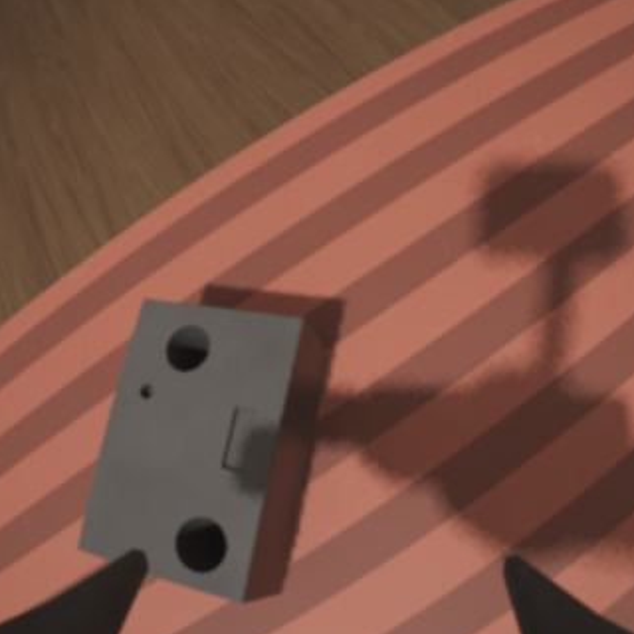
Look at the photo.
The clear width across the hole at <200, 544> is 0.8 in.
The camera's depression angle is 64 degrees.
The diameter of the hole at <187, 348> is 0.8 in.
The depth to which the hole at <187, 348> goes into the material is 1.1 in.
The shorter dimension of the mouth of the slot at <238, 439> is 0.3 in.
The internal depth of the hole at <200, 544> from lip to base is 1.2 in.
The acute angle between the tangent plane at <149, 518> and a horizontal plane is 0 degrees.
